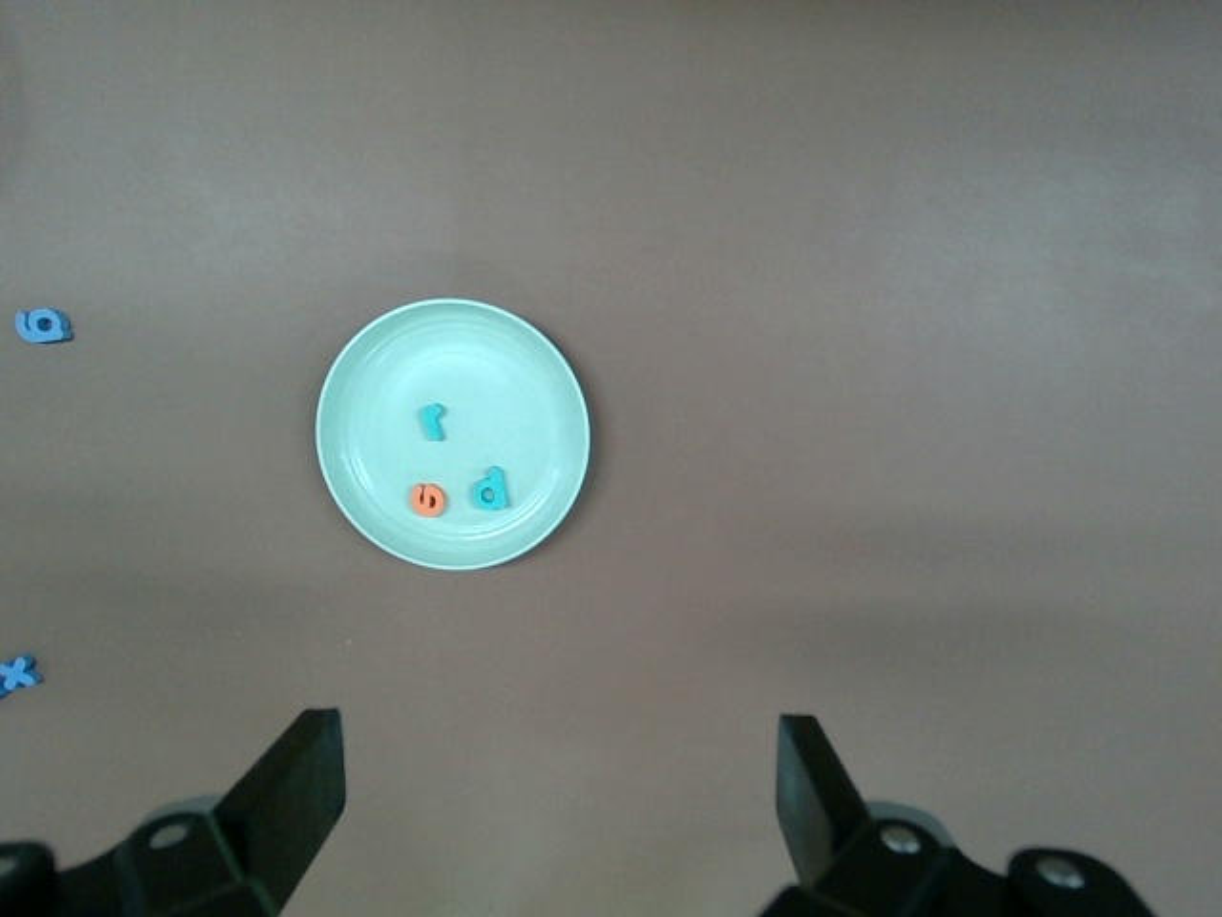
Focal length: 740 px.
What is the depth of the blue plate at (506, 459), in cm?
53.9
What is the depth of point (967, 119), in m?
0.525
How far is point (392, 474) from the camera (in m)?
0.560
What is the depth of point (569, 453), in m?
0.548
